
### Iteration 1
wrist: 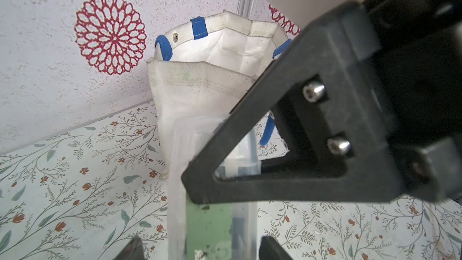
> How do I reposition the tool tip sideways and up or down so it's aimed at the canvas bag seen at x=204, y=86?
0.2 inches to the left / 1.5 inches up

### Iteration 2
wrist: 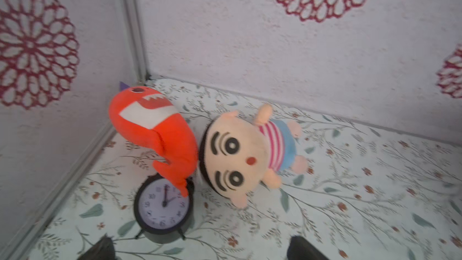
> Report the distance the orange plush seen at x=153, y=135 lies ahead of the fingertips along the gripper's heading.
roughly 7.6 inches
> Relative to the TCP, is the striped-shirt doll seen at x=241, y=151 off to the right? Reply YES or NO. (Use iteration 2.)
YES
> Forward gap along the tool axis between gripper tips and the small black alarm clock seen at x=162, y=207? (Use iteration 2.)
roughly 5.0 inches
